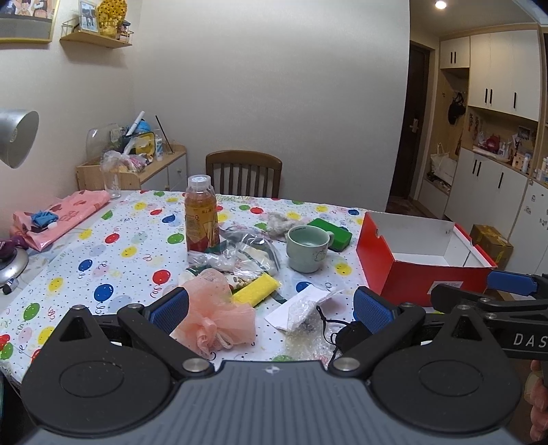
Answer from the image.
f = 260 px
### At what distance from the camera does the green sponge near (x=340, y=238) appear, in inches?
about 23.2 inches

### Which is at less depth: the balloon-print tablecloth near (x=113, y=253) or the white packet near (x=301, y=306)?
the white packet

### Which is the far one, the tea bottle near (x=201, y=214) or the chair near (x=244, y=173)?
the chair

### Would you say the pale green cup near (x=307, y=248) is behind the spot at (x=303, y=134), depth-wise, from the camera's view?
nope

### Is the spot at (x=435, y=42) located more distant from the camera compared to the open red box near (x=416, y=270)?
yep

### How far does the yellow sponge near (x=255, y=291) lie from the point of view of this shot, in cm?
about 43.2 centimeters

